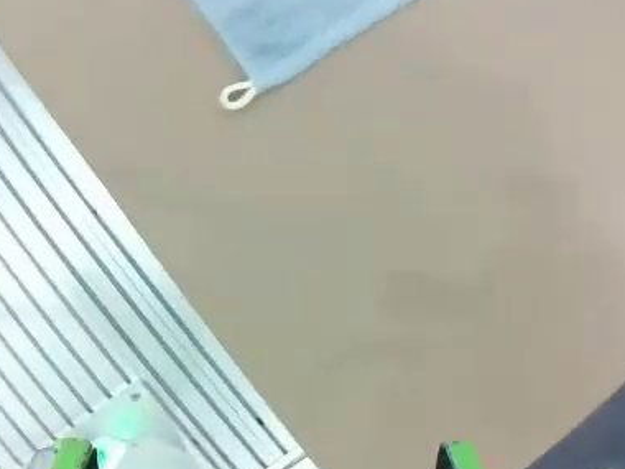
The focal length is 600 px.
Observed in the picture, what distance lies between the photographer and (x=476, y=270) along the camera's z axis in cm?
54.2

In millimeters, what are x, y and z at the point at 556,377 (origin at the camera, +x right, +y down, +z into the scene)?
(250, 141, 561)

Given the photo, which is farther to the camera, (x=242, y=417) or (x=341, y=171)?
(x=242, y=417)

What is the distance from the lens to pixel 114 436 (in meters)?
0.62

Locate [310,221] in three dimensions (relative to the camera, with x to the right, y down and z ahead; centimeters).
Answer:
(-0.2, -1.2, 52.0)

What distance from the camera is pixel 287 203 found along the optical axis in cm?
51.7

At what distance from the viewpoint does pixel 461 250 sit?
21.23 inches

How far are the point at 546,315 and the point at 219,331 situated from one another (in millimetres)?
316

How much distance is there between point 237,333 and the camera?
1.693 ft

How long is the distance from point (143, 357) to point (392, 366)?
0.28 metres

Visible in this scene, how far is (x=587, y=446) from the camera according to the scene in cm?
154.7

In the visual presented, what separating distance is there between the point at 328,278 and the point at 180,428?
0.895ft

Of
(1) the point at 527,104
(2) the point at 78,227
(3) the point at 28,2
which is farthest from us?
(2) the point at 78,227

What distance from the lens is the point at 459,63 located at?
533mm

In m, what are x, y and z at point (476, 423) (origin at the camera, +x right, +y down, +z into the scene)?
(0.163, 0.182, 0.551)

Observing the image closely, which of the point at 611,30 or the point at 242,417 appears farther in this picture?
the point at 242,417

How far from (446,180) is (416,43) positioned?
12.8 cm

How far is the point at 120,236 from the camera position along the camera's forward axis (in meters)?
0.63

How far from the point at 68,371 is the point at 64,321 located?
2.27 inches

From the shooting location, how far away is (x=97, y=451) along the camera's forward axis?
606mm

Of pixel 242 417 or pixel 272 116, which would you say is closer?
pixel 272 116

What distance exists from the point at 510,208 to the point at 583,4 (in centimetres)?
23.6

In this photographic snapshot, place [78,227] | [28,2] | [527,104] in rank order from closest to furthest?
1. [28,2]
2. [527,104]
3. [78,227]
